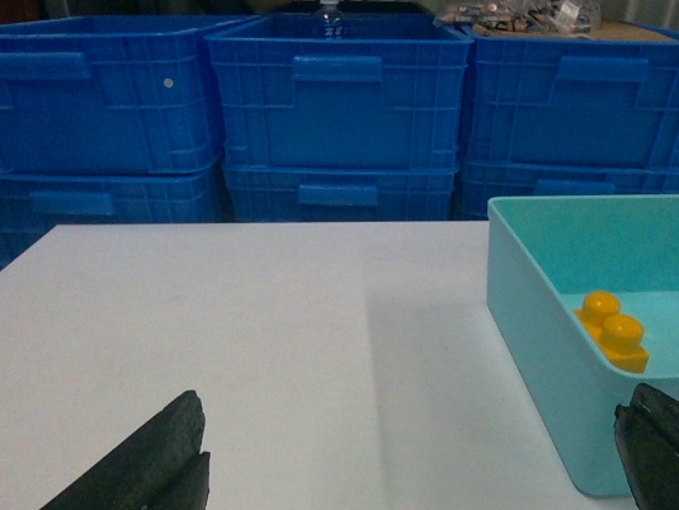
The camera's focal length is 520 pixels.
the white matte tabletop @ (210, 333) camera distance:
44.9 centimetres
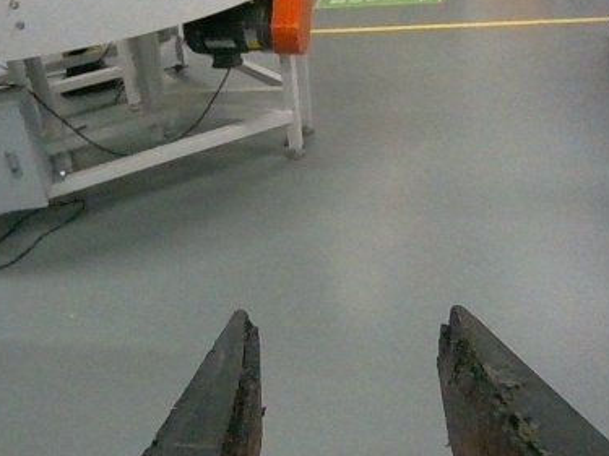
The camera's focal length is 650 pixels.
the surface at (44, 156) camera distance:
186.1 centimetres
